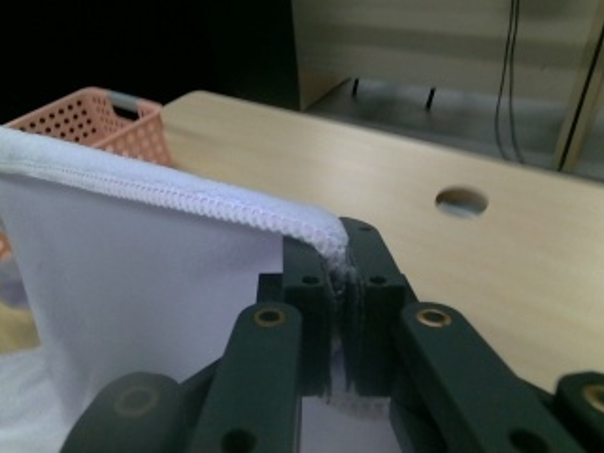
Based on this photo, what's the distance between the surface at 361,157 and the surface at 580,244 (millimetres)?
Around 243 mm.

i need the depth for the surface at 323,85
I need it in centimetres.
Its depth is about 215.4 cm.

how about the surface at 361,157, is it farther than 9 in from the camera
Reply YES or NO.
YES.

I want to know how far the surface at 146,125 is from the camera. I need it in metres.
It's roughly 0.495 m from the lens.

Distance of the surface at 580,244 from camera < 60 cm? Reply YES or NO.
YES.

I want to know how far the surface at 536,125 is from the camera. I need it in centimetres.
Somewhere near 161.5 cm.

